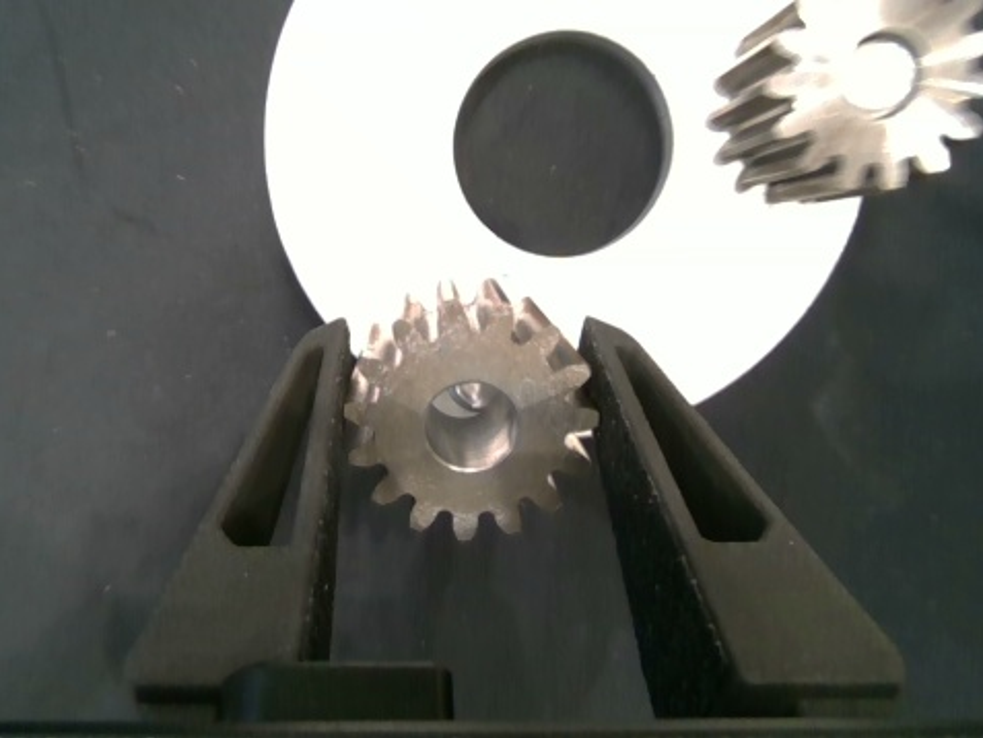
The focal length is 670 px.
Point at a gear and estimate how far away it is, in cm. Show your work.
Pixel: (470, 415)
Endpoints: (359, 424), (579, 396)
Size in pixels = √((579 - 359)² + (424 - 396)²) = 222 px
True size ≈ 3.5 cm
Distance = focal length × true size / size in pixels = 670 × 3.5 / 222 = 10.6 cm
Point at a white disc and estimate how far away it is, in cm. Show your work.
Pixel: (709, 279)
Endpoints: (273, 200), (856, 200)
Size in pixels = 856 - 273 = 583 px
True size ≈ 13.2 cm
Distance = focal length × true size / size in pixels = 670 × 13.2 / 583 = 15.2 cm
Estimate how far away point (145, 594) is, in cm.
18.0
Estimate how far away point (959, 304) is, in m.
0.159
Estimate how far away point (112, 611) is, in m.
0.182
